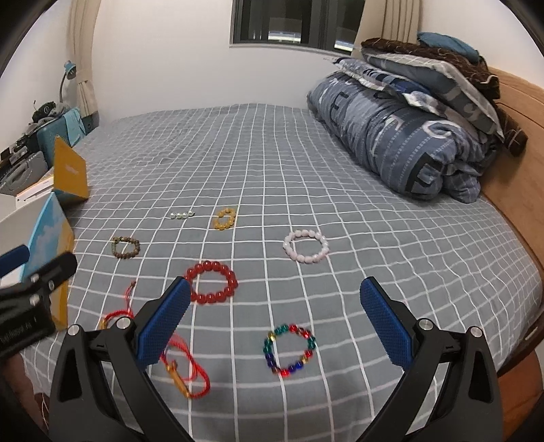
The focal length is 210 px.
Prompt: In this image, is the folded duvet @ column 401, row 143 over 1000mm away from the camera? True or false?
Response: false

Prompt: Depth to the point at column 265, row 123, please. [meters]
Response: It's 0.903m away.

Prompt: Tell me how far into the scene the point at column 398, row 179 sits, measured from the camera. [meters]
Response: It's 0.486m away.

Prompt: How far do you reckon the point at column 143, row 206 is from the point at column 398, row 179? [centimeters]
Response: I'd say 63.3cm.

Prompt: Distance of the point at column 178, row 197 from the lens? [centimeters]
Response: It's about 43.3cm away.

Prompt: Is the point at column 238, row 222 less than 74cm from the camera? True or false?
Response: true

